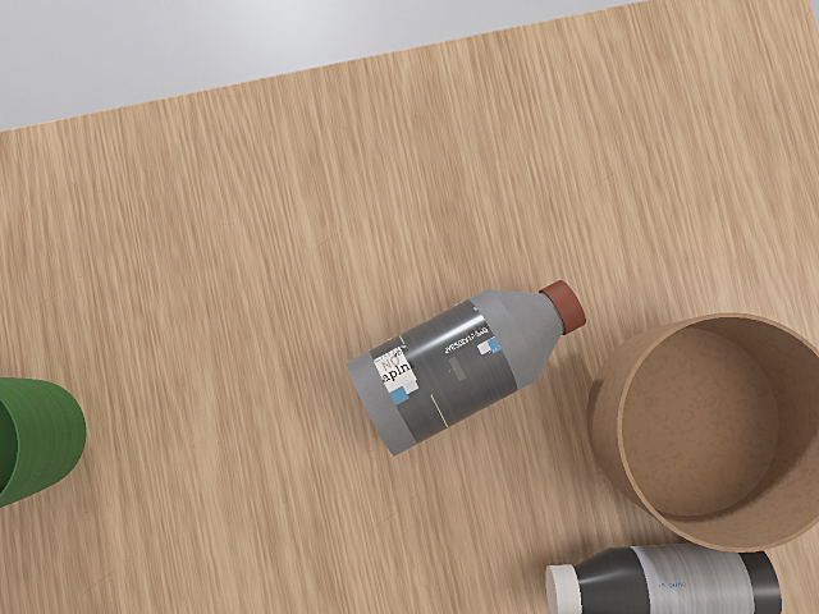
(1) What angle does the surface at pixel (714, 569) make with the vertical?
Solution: approximately 50 deg
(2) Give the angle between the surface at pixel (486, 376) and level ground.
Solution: approximately 26 deg
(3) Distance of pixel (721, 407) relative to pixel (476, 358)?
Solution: approximately 6.6 inches
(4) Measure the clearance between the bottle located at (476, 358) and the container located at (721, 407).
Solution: approximately 1.1 inches
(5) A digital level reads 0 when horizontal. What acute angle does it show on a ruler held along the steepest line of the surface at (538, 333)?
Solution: approximately 36 deg
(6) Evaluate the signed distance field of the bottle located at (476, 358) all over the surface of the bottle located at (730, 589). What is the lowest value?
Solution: approximately 3.9 inches
